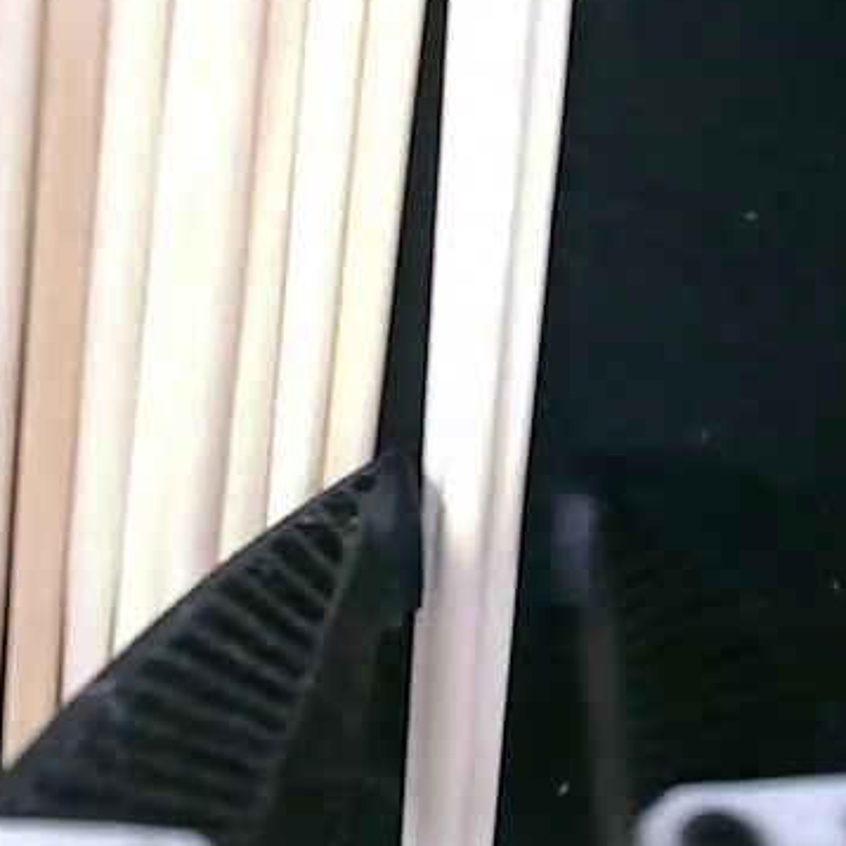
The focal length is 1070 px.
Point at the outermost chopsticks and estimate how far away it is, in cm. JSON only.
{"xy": [506, 152], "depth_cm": 10.9}
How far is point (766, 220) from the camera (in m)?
0.116
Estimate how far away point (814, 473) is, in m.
0.125
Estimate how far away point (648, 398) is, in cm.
12.2
